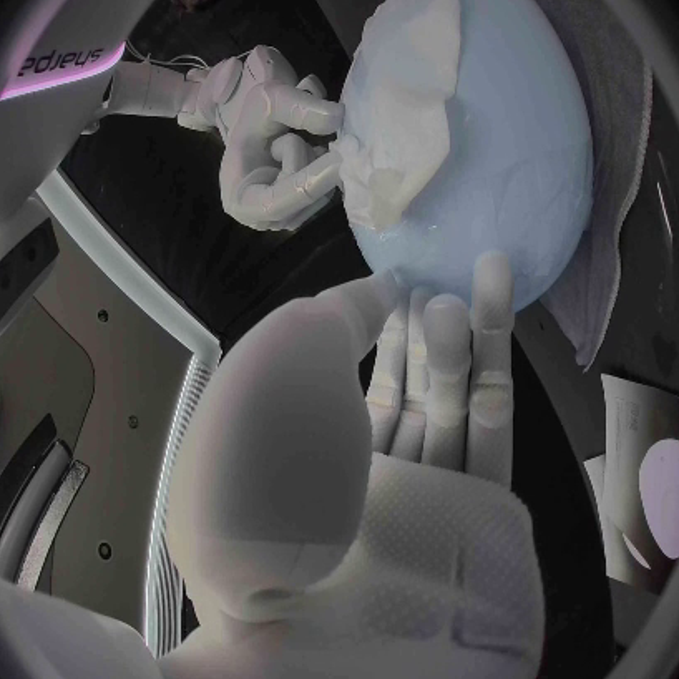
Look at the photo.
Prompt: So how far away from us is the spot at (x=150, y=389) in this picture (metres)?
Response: The z-distance from the camera to the spot at (x=150, y=389) is 0.971 metres.

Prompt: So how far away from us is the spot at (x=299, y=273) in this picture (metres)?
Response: The z-distance from the camera to the spot at (x=299, y=273) is 1.202 metres.

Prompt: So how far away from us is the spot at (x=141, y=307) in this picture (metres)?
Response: The z-distance from the camera to the spot at (x=141, y=307) is 1.026 metres.

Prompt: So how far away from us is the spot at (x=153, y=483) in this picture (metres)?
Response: The z-distance from the camera to the spot at (x=153, y=483) is 0.836 metres.

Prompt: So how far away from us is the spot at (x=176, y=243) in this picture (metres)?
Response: The z-distance from the camera to the spot at (x=176, y=243) is 1.038 metres.

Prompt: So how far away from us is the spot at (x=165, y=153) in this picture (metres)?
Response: The z-distance from the camera to the spot at (x=165, y=153) is 0.751 metres.

